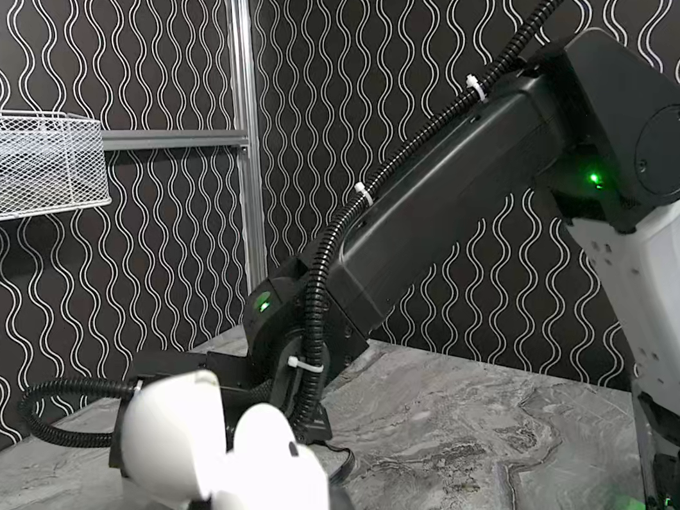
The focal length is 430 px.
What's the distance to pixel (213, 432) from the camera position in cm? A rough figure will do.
8 cm.
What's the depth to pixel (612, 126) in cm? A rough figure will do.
28 cm.
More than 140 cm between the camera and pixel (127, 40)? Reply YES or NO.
NO.
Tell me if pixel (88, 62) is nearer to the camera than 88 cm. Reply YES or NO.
YES.
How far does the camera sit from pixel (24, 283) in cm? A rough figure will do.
59 cm.
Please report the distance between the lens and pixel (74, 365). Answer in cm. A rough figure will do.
65 cm.
